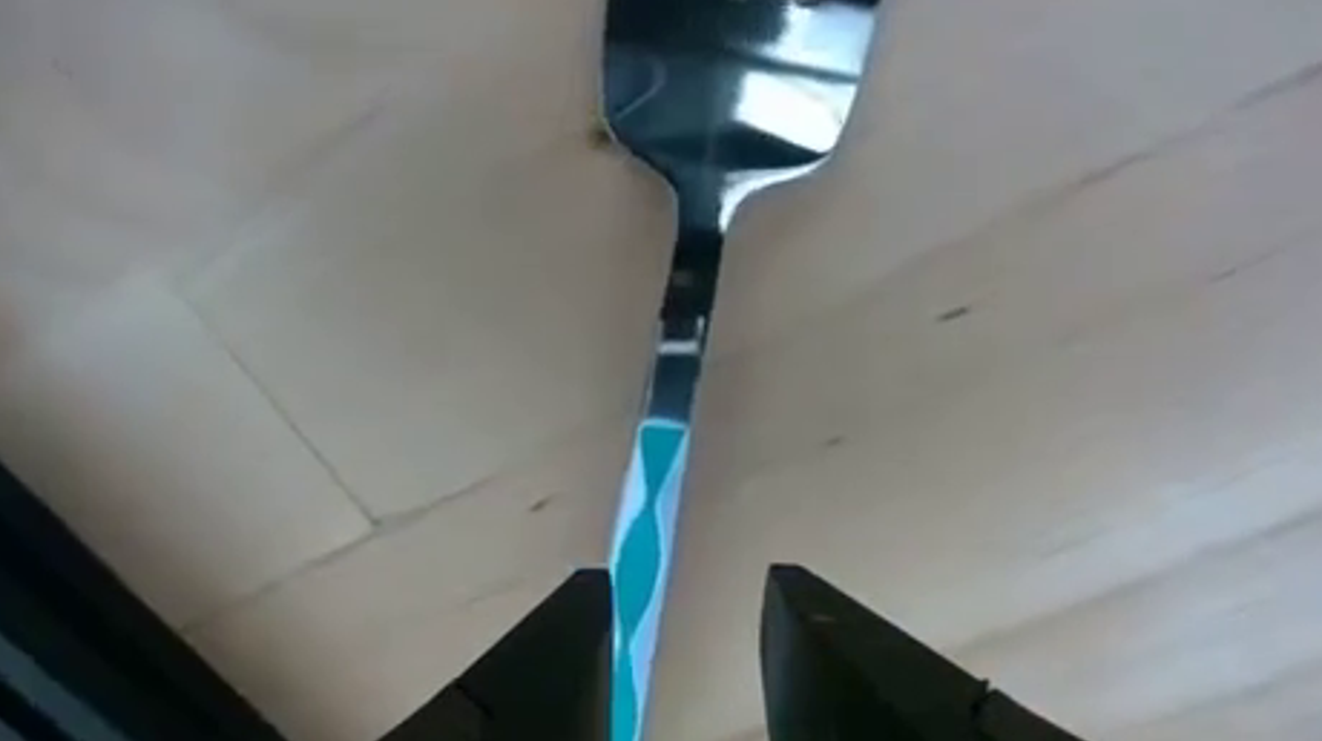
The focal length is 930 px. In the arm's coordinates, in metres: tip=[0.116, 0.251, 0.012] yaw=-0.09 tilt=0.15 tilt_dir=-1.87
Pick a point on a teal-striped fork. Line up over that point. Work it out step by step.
Teal-striped fork: pixel (679, 351)
Where the gripper would land: (673, 502)
Gap right in the image ≈ 0.000 m
Gap up in the image ≈ 0.022 m
Image right, in the arm's axes = (cos(yaw), sin(yaw)) = (cos(-0.09), sin(-0.09)) = (0.996, -0.090)
Image up, in the arm's axes = (-sin(yaw), cos(yaw)) = (0.090, 0.996)
Move = gap right × image right + gap up × image up = 0.000 × (0.996, -0.090) + 0.022 × (0.090, 0.996) = (0.002, 0.022) m
Target = tip + move = (0.116, 0.251) + (0.002, 0.022) = (0.118, 0.273) m
Length of the move = √(0.002² + 0.022²) = 0.022 m
Lined up before the move (within 0.02 m)? 0.022 ≥ 0.02, so no
